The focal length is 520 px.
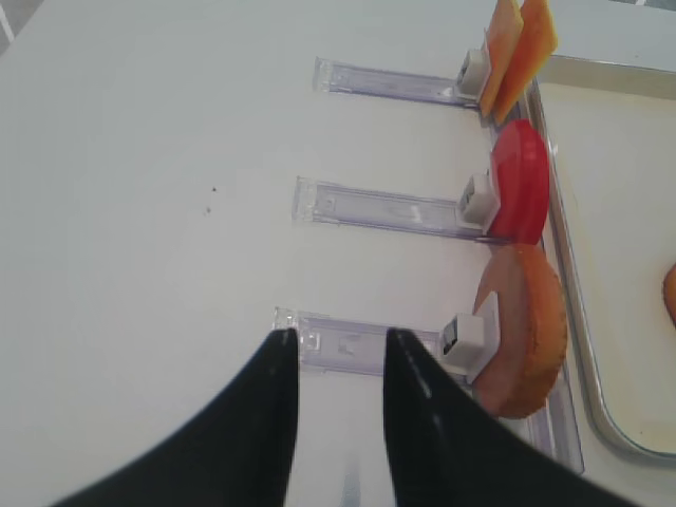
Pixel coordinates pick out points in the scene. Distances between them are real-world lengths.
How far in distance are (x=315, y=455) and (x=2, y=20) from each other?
1.615 meters

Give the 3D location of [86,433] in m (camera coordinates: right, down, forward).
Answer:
(-0.138, 0.111, 0.284)

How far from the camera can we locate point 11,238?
350 mm

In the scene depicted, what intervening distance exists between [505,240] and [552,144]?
0.391 feet

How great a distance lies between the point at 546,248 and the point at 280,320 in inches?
7.24

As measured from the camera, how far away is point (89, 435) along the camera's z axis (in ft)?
0.931

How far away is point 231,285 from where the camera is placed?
33.6cm

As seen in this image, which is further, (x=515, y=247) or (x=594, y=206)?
(x=594, y=206)

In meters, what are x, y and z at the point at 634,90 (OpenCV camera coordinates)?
(0.256, -0.121, 0.452)

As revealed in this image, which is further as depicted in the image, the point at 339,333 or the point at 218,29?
the point at 218,29

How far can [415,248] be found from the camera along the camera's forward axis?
0.356 m

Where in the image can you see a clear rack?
(359,344)

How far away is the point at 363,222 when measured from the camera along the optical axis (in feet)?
1.205

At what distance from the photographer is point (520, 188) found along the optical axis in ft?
1.021

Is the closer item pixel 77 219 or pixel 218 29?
pixel 77 219

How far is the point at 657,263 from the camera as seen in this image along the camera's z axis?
1.154ft

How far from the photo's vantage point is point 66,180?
379mm

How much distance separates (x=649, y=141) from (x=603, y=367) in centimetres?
21.0
